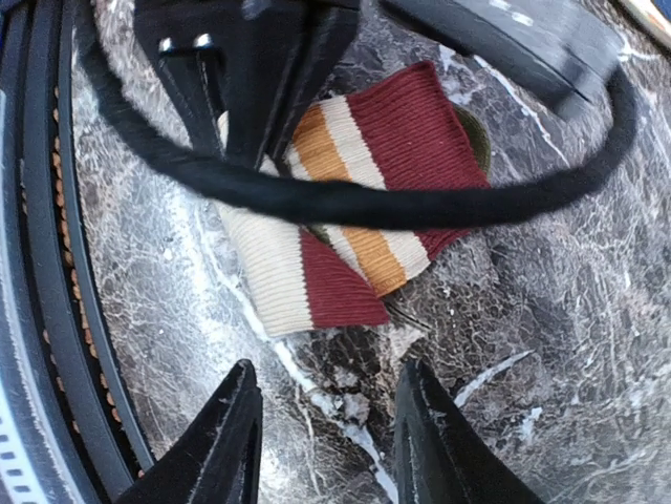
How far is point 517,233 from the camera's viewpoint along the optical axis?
150mm

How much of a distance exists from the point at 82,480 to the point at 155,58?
200mm

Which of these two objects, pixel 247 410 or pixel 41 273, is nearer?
pixel 247 410

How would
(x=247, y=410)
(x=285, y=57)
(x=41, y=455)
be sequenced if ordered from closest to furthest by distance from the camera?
(x=247, y=410)
(x=285, y=57)
(x=41, y=455)

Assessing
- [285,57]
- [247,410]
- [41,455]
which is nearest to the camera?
[247,410]

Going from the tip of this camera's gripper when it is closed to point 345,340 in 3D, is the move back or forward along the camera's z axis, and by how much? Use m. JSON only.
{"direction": "forward", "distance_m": 0.064}

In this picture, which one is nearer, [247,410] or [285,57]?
[247,410]

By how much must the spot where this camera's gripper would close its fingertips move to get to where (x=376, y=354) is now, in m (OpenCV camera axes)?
(0.020, 0.012, 0.063)

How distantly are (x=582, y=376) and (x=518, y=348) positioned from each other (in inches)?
1.78

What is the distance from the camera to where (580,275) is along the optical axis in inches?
5.81

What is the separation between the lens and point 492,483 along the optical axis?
0.040 metres

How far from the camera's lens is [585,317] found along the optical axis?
145 millimetres

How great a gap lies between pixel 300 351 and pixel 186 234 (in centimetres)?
7.0

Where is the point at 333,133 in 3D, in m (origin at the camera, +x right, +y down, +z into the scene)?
(0.004, -0.049, 0.142)

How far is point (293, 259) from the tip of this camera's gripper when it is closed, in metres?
0.047

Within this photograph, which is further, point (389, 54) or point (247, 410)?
point (389, 54)

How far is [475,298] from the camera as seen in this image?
146 millimetres

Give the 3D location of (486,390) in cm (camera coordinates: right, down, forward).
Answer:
(7.2, 6.1, 14.1)

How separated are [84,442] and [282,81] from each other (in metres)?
0.186

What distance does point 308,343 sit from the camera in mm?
144

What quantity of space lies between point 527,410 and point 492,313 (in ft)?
0.171

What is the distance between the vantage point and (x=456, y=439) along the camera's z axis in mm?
50

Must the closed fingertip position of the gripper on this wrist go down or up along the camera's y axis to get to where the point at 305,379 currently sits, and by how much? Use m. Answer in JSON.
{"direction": "down", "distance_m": 0.022}

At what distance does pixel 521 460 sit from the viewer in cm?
13.7

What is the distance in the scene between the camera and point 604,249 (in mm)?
149

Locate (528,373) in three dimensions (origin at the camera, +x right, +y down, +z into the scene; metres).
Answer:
(0.094, 0.056, 0.142)

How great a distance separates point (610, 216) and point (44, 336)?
0.305m
